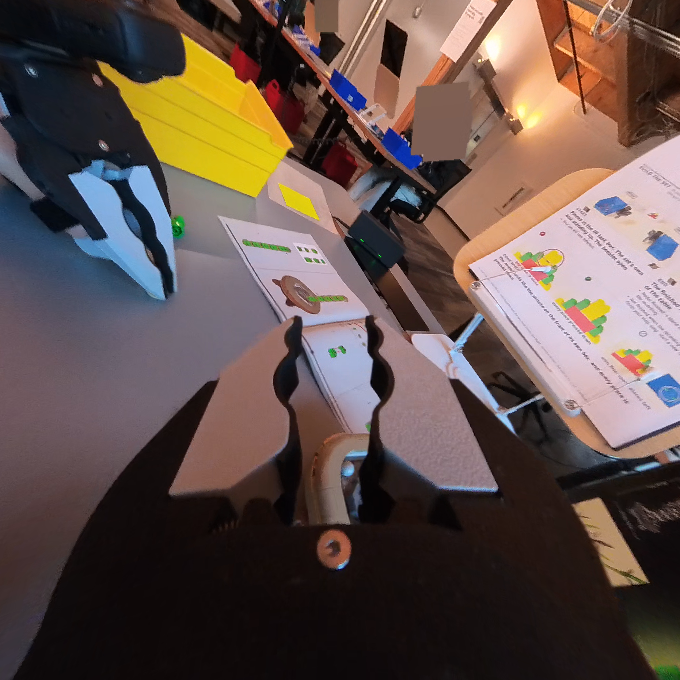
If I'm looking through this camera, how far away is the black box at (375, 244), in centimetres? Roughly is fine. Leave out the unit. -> 65
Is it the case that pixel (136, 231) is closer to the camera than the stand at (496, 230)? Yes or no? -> Yes.
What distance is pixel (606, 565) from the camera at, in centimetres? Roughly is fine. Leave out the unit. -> 26
